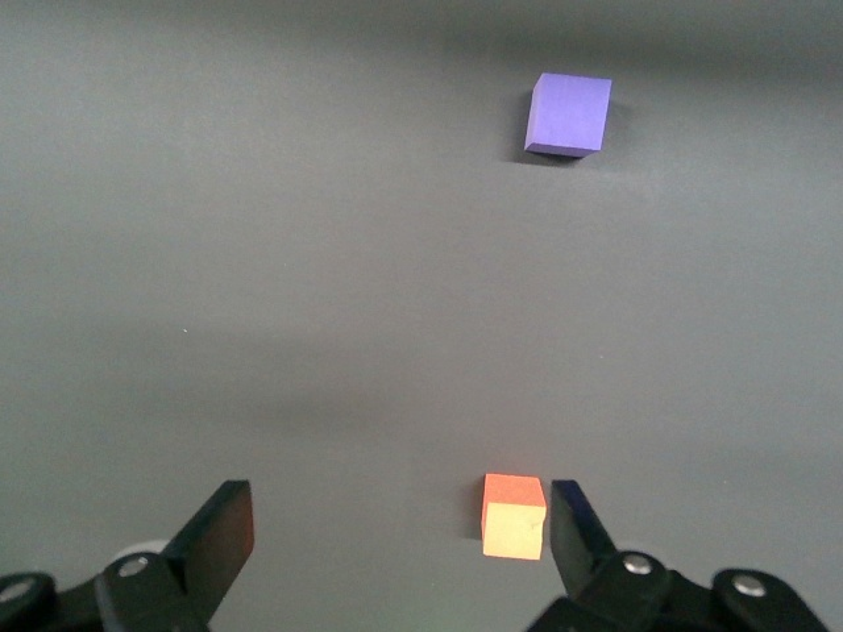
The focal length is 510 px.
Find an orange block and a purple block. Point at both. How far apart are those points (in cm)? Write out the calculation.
Orange block: at (514, 518), depth ≈ 53.3 cm
Purple block: at (569, 115), depth ≈ 45.4 cm
Offset across the image ≈ 39.3 cm
Depth offset = 53.3 - 45.4 = 7.9 cm
Distance = √(offset across the image² + depth offset²) = √(39.3² + 7.9²) = 40.1 cm
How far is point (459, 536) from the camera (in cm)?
60.7
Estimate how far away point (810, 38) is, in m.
0.48
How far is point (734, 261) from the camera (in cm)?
52.3
